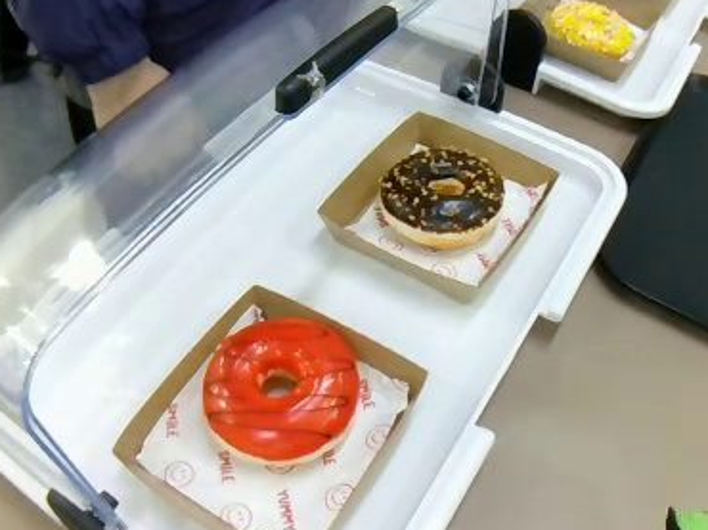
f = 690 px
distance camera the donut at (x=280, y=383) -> 40.0 cm.
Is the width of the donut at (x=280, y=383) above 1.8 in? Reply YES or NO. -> YES.
